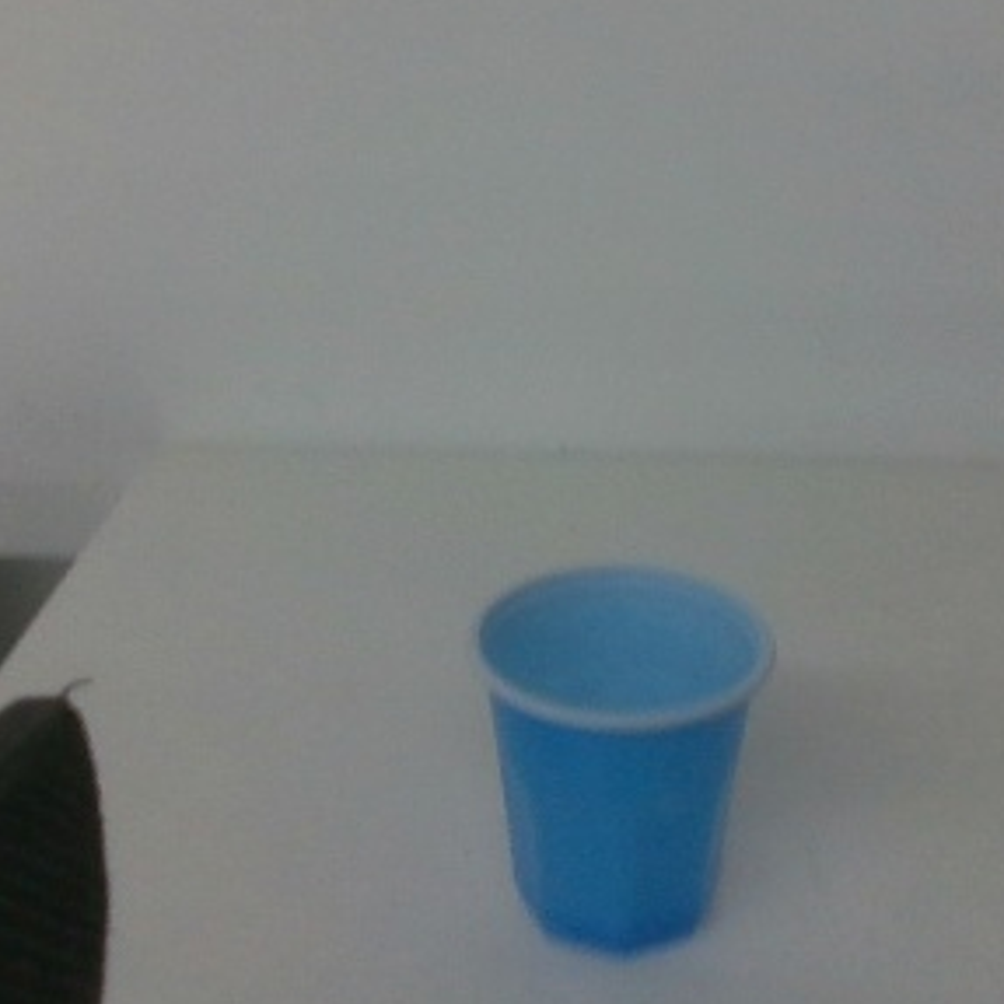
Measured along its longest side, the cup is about 0.093 m.
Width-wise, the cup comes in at 0.057 m.
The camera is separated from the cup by 0.352 m.
